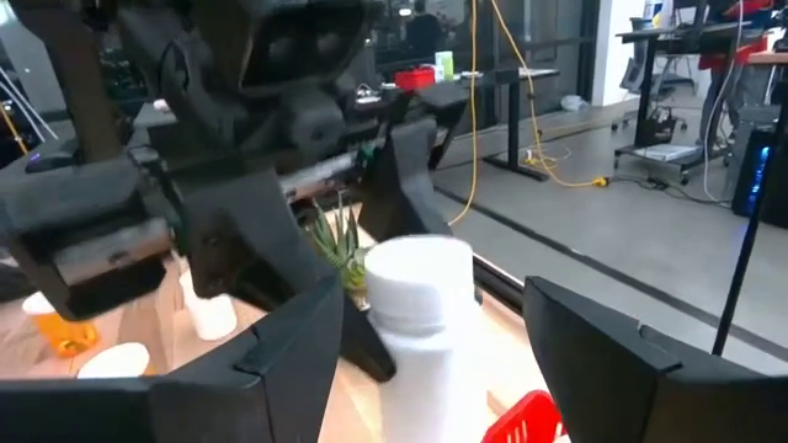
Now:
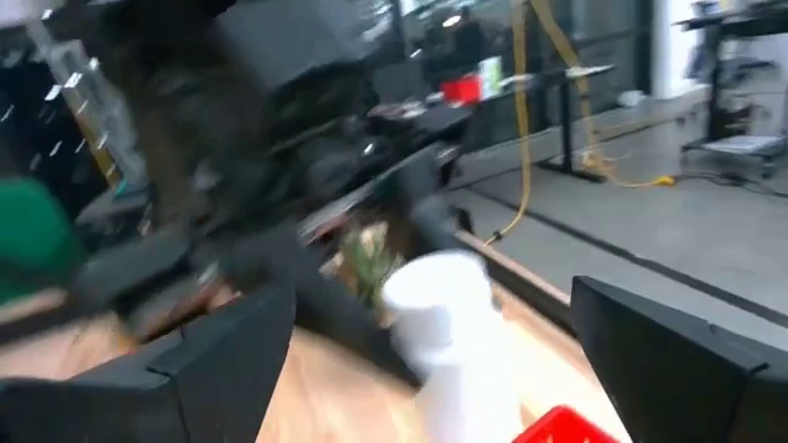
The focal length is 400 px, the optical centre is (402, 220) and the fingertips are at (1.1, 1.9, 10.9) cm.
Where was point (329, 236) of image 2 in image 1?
[301, 204]
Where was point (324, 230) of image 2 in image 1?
[299, 195]
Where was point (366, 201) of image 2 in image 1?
[350, 170]
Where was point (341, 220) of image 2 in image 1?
[317, 189]
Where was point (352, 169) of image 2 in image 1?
[339, 131]
